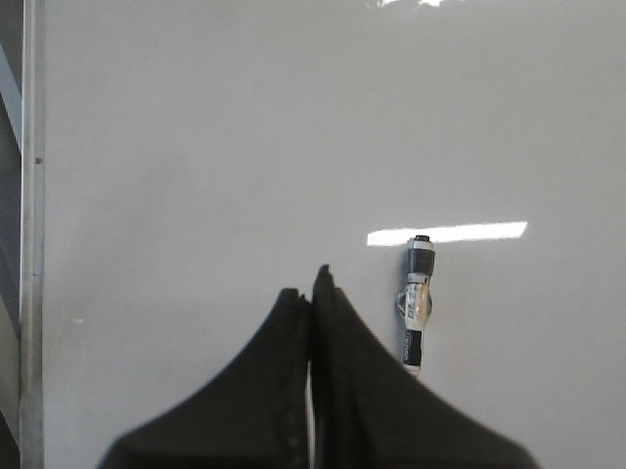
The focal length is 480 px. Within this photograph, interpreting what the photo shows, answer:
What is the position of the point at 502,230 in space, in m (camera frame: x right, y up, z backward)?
(0.167, -0.015, -0.426)

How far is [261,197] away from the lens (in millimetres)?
442

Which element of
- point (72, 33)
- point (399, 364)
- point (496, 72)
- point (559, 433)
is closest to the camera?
point (399, 364)

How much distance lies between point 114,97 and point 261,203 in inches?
6.97

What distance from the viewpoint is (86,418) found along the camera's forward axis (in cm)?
42.9

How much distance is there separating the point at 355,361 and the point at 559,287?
1.285 feet

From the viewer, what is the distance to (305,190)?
0.44 meters

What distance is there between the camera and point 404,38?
0.45 metres

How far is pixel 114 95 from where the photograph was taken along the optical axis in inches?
18.26

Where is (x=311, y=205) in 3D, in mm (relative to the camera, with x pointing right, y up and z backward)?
(-2, 6, -439)

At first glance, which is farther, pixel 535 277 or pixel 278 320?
pixel 535 277

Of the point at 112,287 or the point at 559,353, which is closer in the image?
the point at 559,353

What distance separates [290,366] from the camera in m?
0.08

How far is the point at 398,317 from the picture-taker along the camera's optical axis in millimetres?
424

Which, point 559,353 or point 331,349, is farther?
point 559,353

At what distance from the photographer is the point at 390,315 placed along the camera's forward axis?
42.4cm

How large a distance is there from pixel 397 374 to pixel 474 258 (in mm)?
367

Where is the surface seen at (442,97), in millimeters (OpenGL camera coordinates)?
(119, 107, -444)

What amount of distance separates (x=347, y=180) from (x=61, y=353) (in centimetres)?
30.3

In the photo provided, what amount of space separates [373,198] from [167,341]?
0.23 m

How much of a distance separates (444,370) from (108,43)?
0.44 m

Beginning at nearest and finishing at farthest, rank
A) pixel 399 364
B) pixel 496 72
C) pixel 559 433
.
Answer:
pixel 399 364
pixel 559 433
pixel 496 72

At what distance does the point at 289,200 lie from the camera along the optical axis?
0.44m
